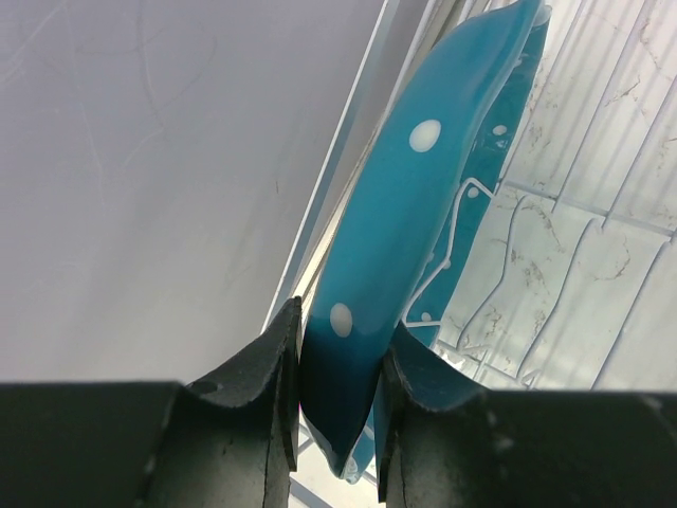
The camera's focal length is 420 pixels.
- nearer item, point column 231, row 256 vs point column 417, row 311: point column 417, row 311
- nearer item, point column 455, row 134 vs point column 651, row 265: point column 455, row 134
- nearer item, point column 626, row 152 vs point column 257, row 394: point column 257, row 394
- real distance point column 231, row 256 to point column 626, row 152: 260 millimeters
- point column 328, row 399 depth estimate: 107 millimeters
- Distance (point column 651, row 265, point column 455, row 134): 210 millimeters
